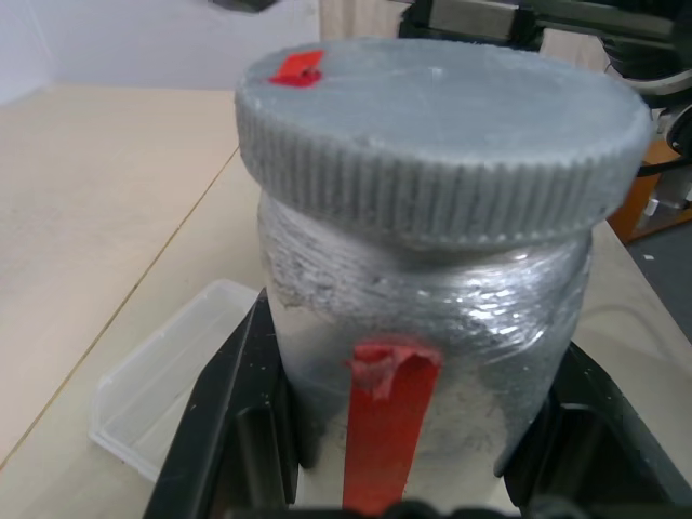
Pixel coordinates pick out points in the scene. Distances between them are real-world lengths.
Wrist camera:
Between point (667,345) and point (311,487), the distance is 0.288m.
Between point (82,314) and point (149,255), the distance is 0.070m.
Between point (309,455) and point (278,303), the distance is 0.028m.
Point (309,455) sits 0.069m from the camera.
